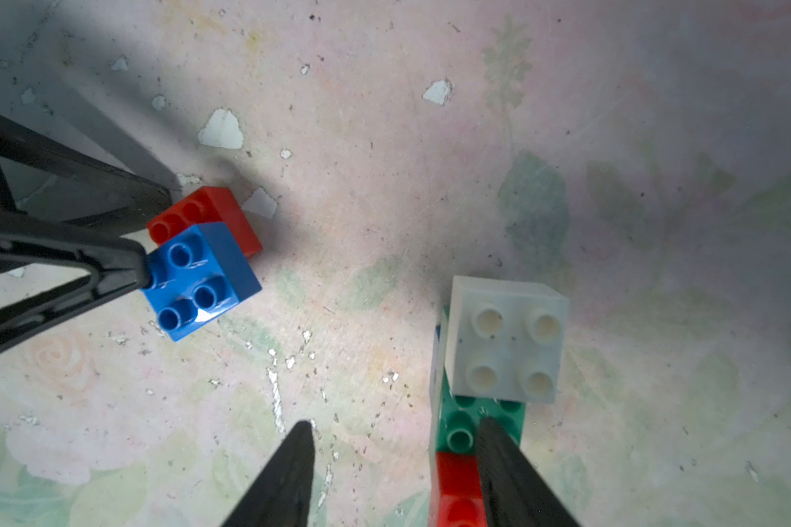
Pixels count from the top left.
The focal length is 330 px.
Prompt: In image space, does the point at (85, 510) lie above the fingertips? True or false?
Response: False.

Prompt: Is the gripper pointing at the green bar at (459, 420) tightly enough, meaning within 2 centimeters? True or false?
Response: False.

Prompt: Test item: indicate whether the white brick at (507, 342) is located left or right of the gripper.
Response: Right.

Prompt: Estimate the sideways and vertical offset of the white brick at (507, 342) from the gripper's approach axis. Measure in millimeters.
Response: 35 millimeters right, then 20 millimeters up.

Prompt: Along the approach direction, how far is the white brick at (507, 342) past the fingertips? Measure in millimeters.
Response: 12 millimeters.

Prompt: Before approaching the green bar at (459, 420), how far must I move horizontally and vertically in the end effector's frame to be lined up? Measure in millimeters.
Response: 26 millimeters right, then 21 millimeters down.

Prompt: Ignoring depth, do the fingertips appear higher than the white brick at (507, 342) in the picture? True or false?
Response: False.

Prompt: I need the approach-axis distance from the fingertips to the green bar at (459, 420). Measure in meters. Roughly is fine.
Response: 0.02 meters.

